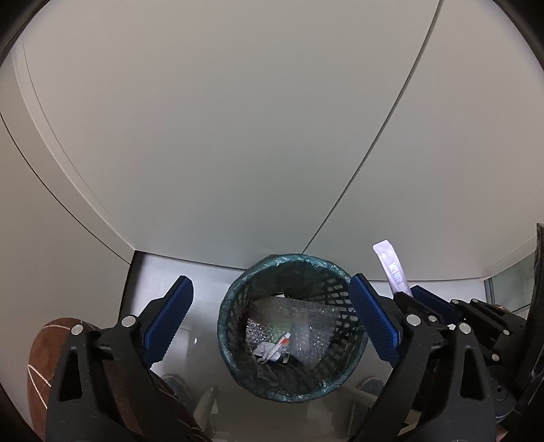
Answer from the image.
camera depth of the sachet seen at (391, 269) (cm) = 16.2
camera depth of point (160, 368) (cm) = 45.0
camera depth of point (366, 120) (cm) = 14.4
camera depth of point (250, 272) (cm) = 36.8
camera depth of point (105, 273) (cm) = 36.2
camera depth of point (149, 103) (cm) = 14.0
closer: point (292, 393) or point (190, 373) = point (292, 393)
d(the sachet seen at (391, 269), point (190, 373)) (cm) = 60.2
